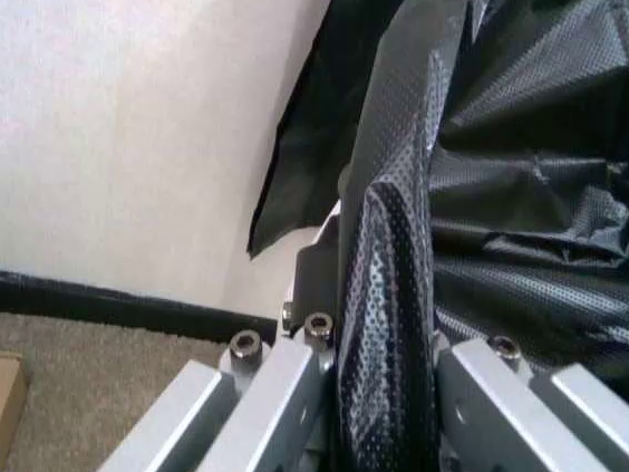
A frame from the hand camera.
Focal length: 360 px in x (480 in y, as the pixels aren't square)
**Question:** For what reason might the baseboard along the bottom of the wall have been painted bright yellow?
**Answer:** The baseboard is not bright yellow; it is black or very dark in colour.

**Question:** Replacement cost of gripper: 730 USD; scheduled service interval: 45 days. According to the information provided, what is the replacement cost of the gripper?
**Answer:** The replacement cost of the gripper is 730 USD.

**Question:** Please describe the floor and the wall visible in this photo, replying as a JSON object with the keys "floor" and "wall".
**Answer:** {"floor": "greyish-brown carpet", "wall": "off-white with a dark baseboard"}

**Question:** Depth order question: does the bag at [386, 282] come after the spot at [84, 465] going away from the camera?
**Answer:** No

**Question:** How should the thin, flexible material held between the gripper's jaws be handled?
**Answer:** It should be held firmly but moved gently, as such thin material may tear if it is pulled sharply or caught on an edge.

**Question:** Quick one: depth of the spot at [433, 362]? Answer in a sentence.
**Answer:** The picture puts the spot at [433, 362] at a depth of 8.6 cm.

